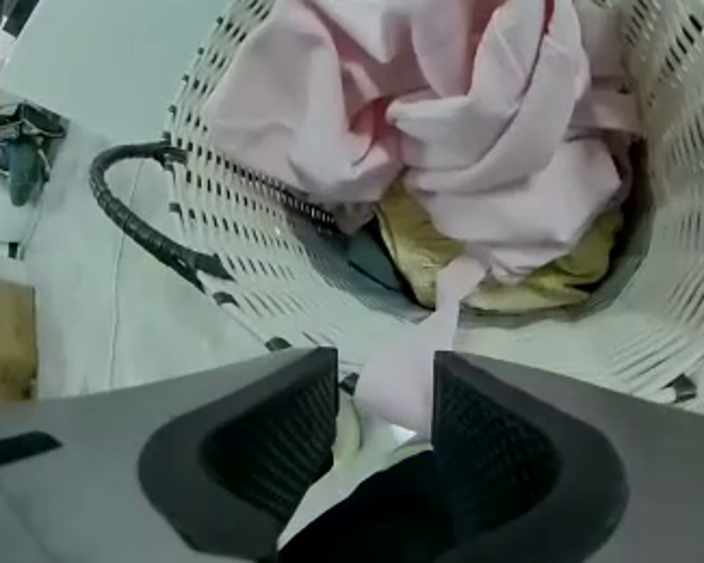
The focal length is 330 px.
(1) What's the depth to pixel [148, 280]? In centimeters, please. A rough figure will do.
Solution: That's 110cm.
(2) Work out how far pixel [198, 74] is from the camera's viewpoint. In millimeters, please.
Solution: It's about 271mm away.
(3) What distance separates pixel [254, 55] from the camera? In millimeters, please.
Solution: It's 196mm away.
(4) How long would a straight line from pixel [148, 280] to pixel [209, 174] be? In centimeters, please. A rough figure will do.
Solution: Straight line: 103cm.
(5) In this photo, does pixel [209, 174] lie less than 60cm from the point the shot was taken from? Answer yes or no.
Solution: Yes
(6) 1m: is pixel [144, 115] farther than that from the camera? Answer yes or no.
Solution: No
